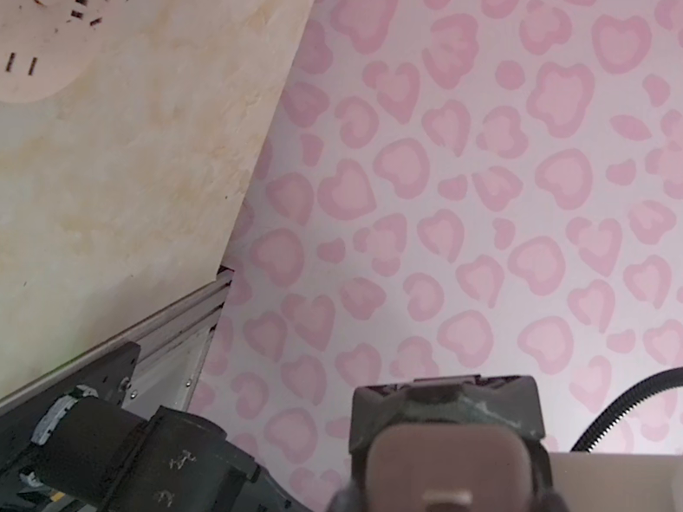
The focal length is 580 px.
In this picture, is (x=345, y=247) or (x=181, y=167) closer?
(x=181, y=167)

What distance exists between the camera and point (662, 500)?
0.597ft

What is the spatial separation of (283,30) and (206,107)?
141mm

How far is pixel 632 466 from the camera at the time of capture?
190 mm

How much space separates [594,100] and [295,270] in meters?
0.43

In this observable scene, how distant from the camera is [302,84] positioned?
29.00 inches

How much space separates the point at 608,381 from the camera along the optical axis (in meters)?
0.73

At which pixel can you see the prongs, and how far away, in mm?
(445, 505), 88 mm

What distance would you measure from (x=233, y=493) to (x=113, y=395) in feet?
0.56

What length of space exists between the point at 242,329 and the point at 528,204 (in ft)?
1.33

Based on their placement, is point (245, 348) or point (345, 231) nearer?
point (345, 231)

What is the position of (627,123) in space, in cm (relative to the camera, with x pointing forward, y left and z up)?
(65.8, -35.5, 15.3)

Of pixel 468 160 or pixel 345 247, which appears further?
pixel 345 247

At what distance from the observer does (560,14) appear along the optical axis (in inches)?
25.59

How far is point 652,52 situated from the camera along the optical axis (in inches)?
24.98

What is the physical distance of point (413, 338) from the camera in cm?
77.1

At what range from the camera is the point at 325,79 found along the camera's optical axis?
2.392 ft

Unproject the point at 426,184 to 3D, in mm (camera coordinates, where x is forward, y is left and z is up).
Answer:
(727, -112, 86)
